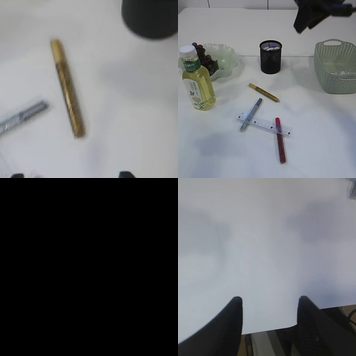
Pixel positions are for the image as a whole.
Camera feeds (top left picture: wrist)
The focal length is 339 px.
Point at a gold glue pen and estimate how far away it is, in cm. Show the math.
Pixel: (67, 88)
Opposite edges: (55, 39), (80, 137)
Apparent size = sqrt((80 - 55)^2 + (137 - 39)^2) = 101 px
Actual size: about 12.6 cm
Depth = focal length * actual size / apparent size = 339 * 12.6 / 101 = 42.3 cm
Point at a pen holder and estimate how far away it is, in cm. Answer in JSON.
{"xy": [163, 6], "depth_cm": 32.6}
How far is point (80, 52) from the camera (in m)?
0.42
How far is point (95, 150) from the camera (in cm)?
39.4
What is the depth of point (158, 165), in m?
0.38
